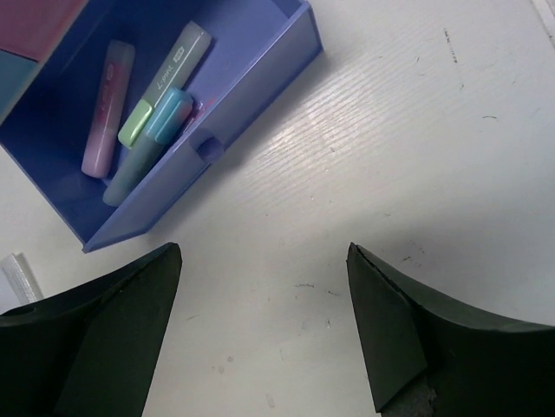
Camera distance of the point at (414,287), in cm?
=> 9.5 cm.
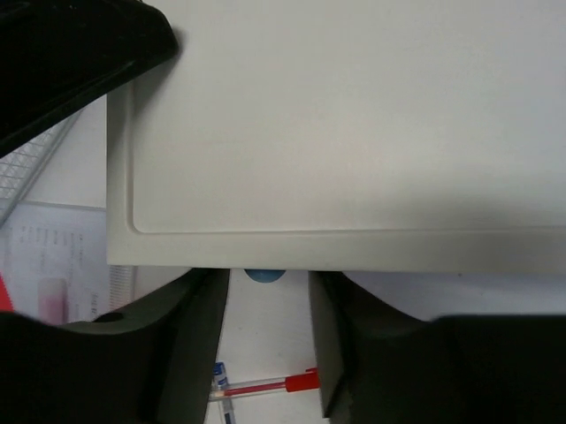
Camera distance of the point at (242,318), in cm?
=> 27.1 cm.
